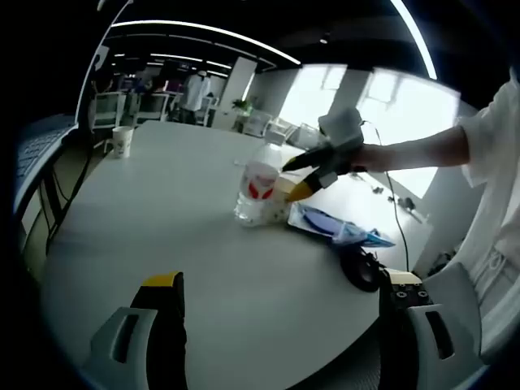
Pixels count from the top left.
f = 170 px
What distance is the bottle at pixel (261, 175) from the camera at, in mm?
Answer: around 270 mm
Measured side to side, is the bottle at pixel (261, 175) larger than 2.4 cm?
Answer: yes
